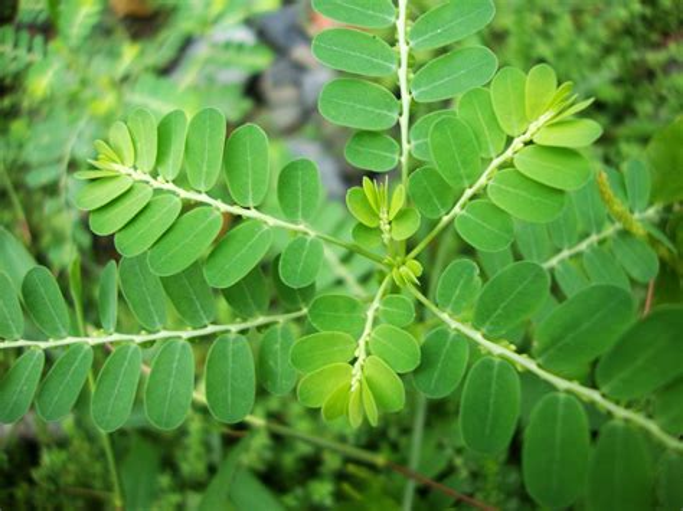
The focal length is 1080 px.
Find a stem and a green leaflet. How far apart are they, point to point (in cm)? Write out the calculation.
Stem: at (242, 212), depth ≈ 12.5 cm
Green leaflet: at (490, 406), depth ≈ 11.4 cm
Difference in the image plane ≈ 3.5 cm
Depth difference = 12.5 − 11.4 = 1.1 cm
Straight-line distance = √(difference in the image plane² + depth difference²) = √(3.5² + 1.1²) = 3.7 cm
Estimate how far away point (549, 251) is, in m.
0.15
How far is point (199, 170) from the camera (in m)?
0.13
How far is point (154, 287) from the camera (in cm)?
13.0
